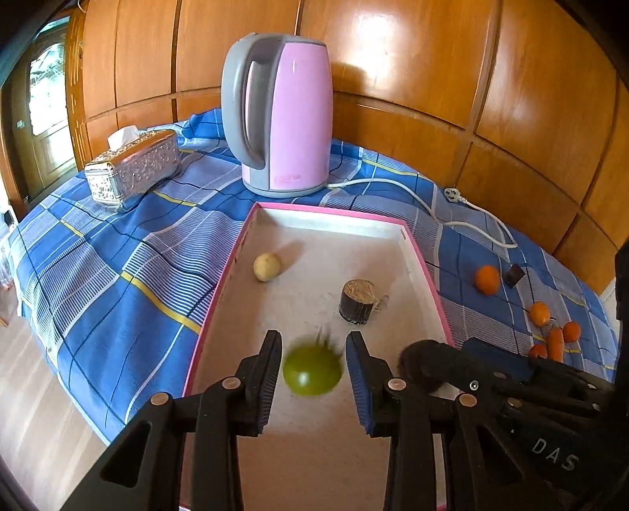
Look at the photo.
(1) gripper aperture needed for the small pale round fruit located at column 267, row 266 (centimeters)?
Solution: 2.8 centimeters
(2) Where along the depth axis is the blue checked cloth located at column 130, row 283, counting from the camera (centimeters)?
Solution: 20.0 centimeters
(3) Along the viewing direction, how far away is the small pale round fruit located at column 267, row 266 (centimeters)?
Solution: 21.6 centimeters
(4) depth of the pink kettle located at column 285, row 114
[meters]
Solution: 0.257 meters
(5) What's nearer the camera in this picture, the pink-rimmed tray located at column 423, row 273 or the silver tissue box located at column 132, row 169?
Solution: the pink-rimmed tray
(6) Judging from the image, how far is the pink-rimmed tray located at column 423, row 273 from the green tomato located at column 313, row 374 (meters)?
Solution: 0.155 meters
